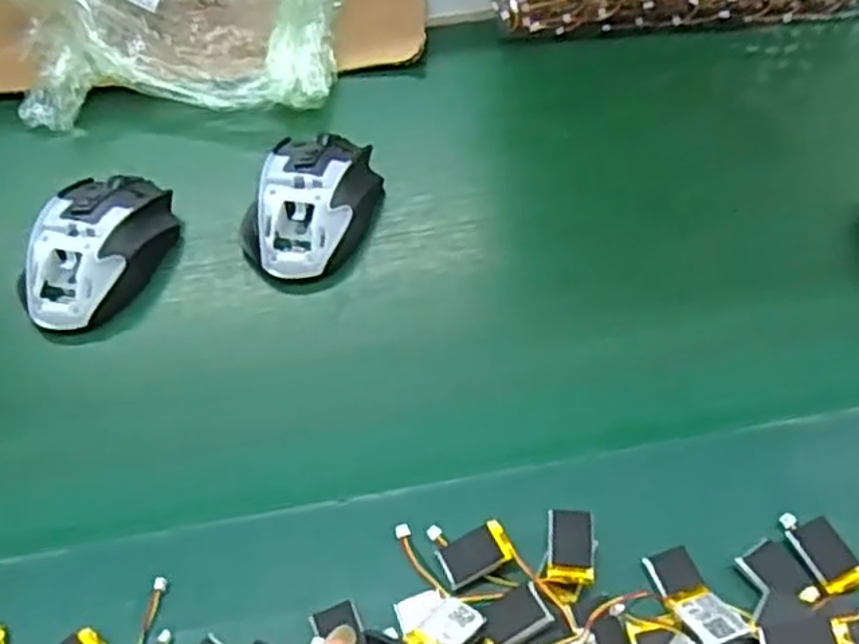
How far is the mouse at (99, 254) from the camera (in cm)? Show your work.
Edge pixels: (27, 243), (177, 243)
Physical size: about 9.0 cm
Size in pixels = 177 - 27 = 150 px
Focal length: about 840 px
Distance = focal length * physical size / size in pixels = 840 * 9.0 / 150 = 50.4 cm
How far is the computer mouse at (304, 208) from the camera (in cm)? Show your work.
Edge pixels: (319, 133), (319, 279)
Physical size: about 9.0 cm
Size in pixels = 279 - 133 = 146 px
Distance = focal length * physical size / size in pixels = 840 * 9.0 / 146 = 51.8 cm
